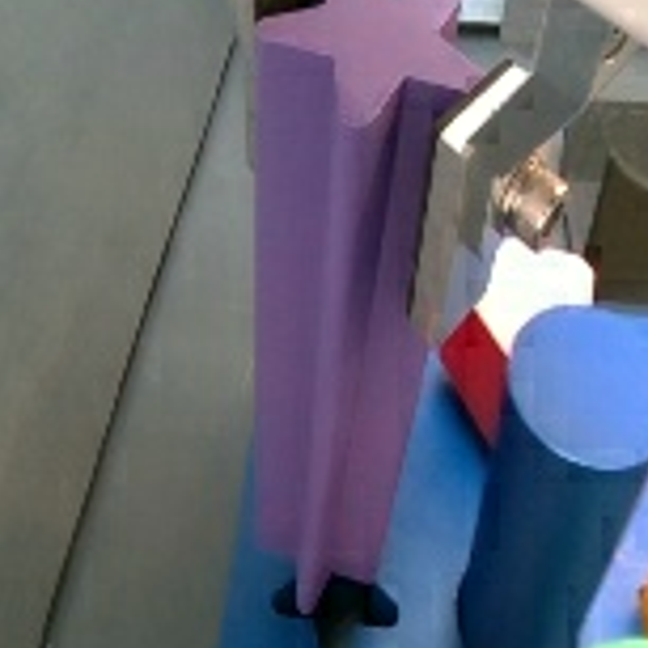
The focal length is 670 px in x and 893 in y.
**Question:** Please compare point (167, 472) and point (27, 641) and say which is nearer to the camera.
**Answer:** Point (27, 641)

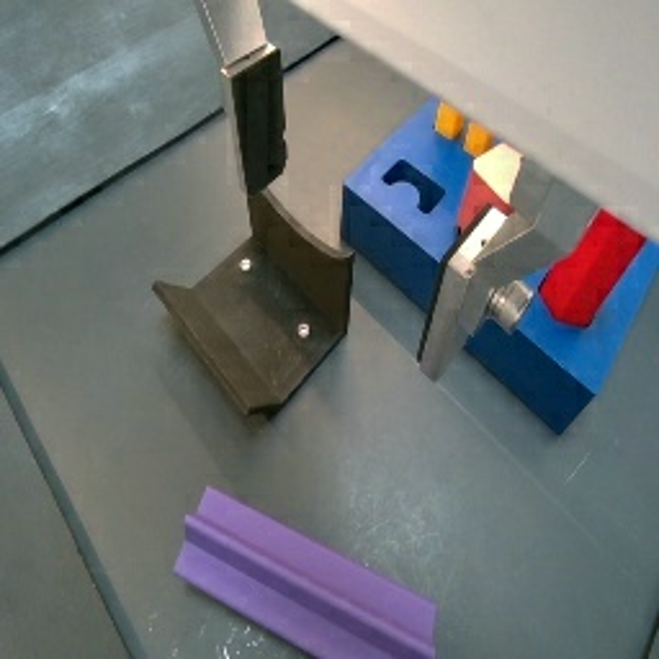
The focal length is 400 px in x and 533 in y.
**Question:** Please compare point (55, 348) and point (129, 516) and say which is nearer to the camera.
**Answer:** Point (129, 516)

